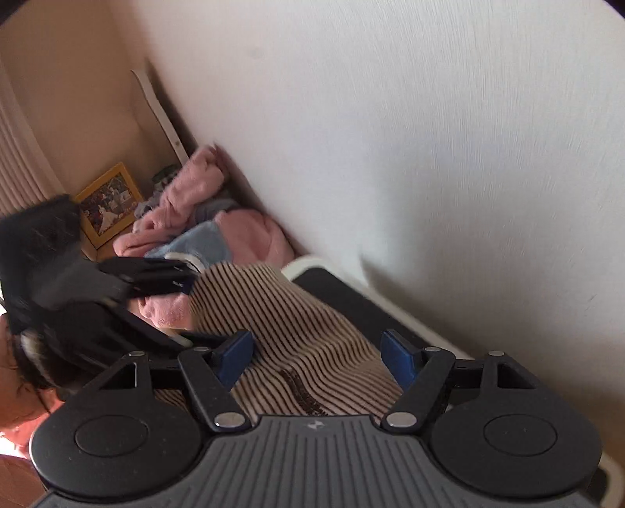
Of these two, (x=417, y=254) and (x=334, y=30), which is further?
(x=417, y=254)

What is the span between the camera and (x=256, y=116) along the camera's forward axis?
274 mm

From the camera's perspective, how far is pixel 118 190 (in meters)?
0.825

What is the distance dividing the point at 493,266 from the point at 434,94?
10.2 cm

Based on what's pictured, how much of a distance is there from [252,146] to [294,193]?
87 mm

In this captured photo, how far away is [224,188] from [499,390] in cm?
50.1

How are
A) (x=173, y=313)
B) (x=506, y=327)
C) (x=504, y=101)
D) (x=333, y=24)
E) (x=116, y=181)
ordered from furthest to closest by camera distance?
1. (x=116, y=181)
2. (x=173, y=313)
3. (x=506, y=327)
4. (x=333, y=24)
5. (x=504, y=101)

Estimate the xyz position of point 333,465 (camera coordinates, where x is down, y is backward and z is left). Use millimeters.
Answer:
(37, -45, -5)

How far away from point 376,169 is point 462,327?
0.143 m

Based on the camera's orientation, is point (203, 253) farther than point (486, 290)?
Yes

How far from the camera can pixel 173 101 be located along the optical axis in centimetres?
50.2

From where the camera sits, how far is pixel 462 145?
116 mm

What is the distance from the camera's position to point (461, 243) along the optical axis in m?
0.159

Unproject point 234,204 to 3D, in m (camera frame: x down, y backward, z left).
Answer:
(-0.106, -0.479, 0.120)

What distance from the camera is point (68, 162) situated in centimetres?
70.2

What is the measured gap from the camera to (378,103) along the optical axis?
0.142 metres

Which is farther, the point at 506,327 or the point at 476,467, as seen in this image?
the point at 506,327

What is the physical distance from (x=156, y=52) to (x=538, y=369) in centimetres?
70.9

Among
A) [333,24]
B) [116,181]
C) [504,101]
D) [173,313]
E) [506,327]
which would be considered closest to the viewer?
[504,101]

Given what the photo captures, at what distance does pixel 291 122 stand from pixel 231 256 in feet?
0.738

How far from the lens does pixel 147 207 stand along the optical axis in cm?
56.2

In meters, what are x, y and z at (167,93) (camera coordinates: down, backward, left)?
(-0.381, -0.503, 0.305)

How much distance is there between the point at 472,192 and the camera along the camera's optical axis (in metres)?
0.128
